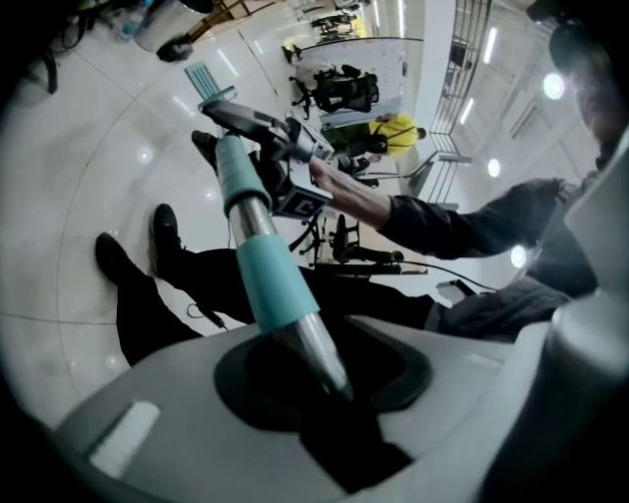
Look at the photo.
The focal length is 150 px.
1. Say the depth of pixel (x=390, y=159). (in m) A rough figure will do.
Maybe 3.2 m.
2. Estimate depth: pixel (x=182, y=222). (in m) A rough figure will do.
0.5 m, roughly.
3. Farther one, pixel (x=412, y=159) or pixel (x=351, y=256)?
Pixel (x=412, y=159), by depth.
4. Between pixel (x=352, y=262) and pixel (x=410, y=292), what's closest to the camera?
Pixel (x=352, y=262).
5. i need the depth for pixel (x=313, y=252)
(in m) A rough figure will do.
Looks like 2.1 m.
